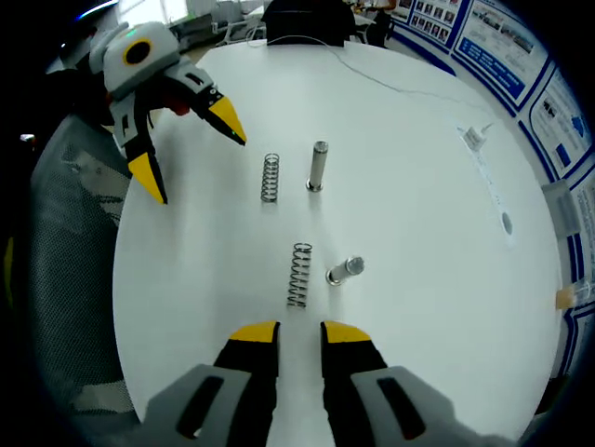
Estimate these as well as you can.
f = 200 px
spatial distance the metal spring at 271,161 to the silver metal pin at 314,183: 57 mm.
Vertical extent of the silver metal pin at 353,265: 58 mm.
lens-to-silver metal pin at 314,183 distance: 183 mm.
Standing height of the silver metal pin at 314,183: 58 mm.
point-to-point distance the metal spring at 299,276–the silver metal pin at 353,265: 64 mm.
